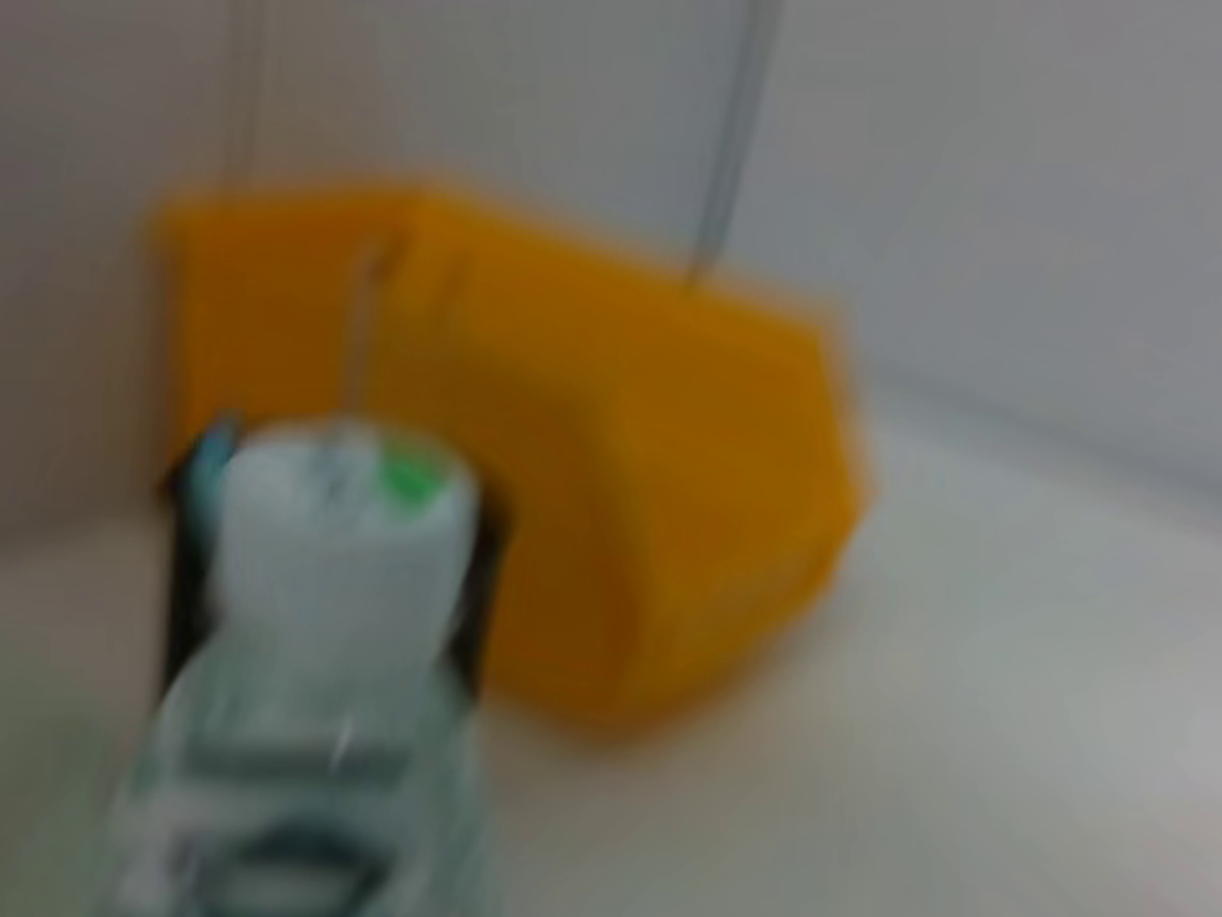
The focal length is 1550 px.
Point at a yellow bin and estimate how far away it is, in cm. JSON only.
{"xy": [653, 419], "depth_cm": 56.1}
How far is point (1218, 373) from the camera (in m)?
0.757
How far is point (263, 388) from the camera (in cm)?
51.1
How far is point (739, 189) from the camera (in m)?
0.856
